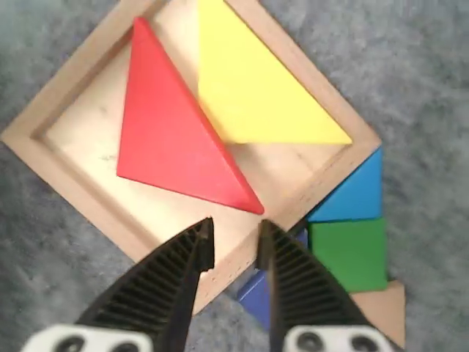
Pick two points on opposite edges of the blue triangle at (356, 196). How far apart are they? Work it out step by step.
True span ~ 2.3 cm
Edge pixels: (343, 182), (376, 217)
Apparent span = sqrt((376 - 343)**2 + (217 - 182)**2) = 48 px
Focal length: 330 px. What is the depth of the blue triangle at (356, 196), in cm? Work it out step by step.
Depth = focal length * true span / apparent span = 330 * 2.3 / 48 = 15.8 cm
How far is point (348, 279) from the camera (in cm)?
16.0
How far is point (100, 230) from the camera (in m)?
0.17
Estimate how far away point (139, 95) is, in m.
0.14
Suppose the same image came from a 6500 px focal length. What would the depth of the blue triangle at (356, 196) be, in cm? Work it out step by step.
Depth = focal length * true span / apparent span = 6500 * 2.3 / 48 = 311.5 cm
